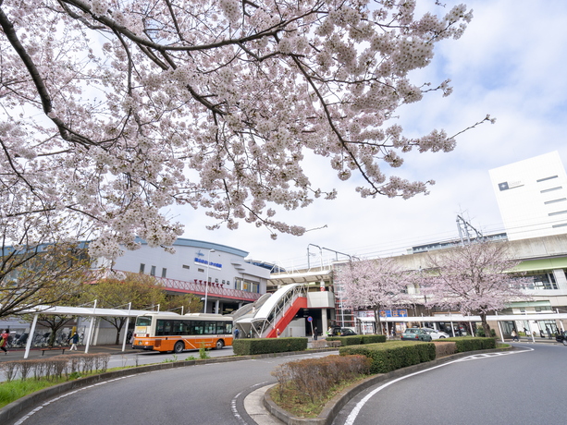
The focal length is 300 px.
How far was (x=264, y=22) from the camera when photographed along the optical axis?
4.38 meters

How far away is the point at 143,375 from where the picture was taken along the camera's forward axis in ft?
32.6

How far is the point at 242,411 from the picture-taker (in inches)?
227

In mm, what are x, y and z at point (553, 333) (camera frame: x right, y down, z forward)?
(29422, 13192, 33705)

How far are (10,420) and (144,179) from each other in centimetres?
494

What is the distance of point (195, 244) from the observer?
133ft

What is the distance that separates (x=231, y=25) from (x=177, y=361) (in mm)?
12769

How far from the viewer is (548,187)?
187 feet

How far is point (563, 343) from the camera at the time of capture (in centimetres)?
2622

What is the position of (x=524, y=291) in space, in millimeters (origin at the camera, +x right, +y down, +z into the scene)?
(26467, 8698, 33789)

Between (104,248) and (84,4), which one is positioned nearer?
(84,4)

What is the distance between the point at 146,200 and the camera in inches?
191

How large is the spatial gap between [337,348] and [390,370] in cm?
1180

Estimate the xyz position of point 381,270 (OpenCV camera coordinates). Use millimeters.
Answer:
(10757, 6392, 33269)

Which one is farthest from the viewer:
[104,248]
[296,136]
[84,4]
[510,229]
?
[510,229]

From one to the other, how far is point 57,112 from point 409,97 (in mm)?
6920

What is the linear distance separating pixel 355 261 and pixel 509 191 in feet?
144

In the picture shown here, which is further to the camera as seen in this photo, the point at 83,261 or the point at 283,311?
the point at 283,311

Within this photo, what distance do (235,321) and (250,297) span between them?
55.3ft

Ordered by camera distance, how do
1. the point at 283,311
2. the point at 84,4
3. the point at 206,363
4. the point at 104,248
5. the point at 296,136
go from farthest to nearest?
the point at 283,311 > the point at 206,363 > the point at 296,136 > the point at 104,248 > the point at 84,4

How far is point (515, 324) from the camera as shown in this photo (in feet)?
120

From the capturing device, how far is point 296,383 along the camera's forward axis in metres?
6.58

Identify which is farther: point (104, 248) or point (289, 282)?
point (289, 282)
